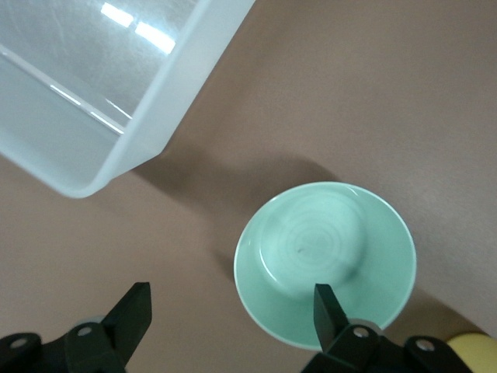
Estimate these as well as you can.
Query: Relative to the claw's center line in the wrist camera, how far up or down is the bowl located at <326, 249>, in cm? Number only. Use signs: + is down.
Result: -0.7
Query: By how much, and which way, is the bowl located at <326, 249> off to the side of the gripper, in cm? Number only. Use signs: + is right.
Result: +7.1
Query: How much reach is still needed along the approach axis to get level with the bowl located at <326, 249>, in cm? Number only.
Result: 8.1
